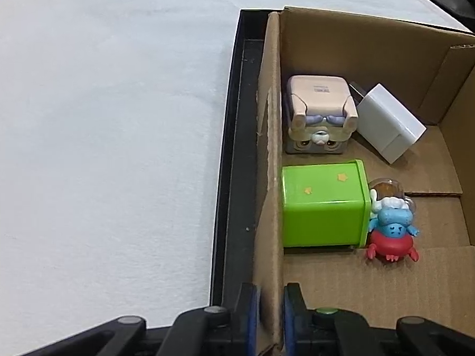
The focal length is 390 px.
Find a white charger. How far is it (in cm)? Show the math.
Location: (389, 122)
Edge pixels: (361, 101), (410, 147)
Apparent span = √((410 − 361)² + (147 − 101)²) = 67 px
True span ≈ 4.6 cm
Depth = focal length × true span ÷ apparent span = 390 × 4.6 ÷ 67 = 26.8 cm
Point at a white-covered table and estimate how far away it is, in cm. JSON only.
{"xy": [65, 122], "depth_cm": 30.0}
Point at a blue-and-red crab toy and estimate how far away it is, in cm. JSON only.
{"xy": [392, 235], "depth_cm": 22.6}
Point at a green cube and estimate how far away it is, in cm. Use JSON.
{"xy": [321, 209], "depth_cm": 21.0}
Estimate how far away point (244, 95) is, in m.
0.313
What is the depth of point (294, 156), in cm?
27.5
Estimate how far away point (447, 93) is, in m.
0.269
